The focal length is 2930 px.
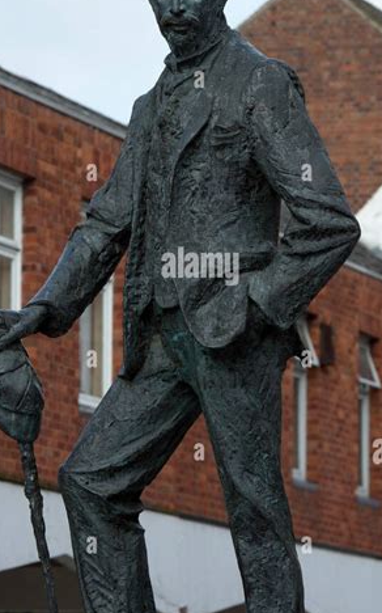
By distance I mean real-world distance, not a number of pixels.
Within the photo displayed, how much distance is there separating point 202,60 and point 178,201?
0.47 m

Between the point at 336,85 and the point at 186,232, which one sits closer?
the point at 186,232

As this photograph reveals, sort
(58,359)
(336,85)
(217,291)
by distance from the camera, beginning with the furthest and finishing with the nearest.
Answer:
(336,85) → (58,359) → (217,291)

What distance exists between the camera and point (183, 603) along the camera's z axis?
2390cm

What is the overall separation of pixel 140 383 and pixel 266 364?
16.6 inches

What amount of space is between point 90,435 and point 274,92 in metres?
1.23

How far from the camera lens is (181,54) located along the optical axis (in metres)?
9.35

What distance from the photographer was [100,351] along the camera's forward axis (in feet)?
91.6

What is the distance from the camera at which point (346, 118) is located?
144 feet

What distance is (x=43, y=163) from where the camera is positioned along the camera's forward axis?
26.8 meters

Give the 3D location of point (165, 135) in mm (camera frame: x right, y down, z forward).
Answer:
(-81, -544, 9343)

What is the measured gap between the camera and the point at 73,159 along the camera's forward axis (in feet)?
89.7

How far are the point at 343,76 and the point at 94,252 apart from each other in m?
35.2

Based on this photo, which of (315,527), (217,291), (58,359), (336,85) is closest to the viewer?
(217,291)

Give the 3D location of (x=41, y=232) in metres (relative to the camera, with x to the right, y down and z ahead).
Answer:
(-1.36, -0.67, 26.67)

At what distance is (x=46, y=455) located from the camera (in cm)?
2637

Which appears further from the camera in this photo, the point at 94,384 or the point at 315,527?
the point at 315,527

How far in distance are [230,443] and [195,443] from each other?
20353 mm

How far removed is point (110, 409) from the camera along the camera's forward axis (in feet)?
30.6

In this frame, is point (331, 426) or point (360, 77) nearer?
point (331, 426)

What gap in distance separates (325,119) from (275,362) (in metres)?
35.1

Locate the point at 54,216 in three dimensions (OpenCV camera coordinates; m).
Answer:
(-1.26, -0.82, 26.96)

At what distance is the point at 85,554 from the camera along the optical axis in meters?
9.21
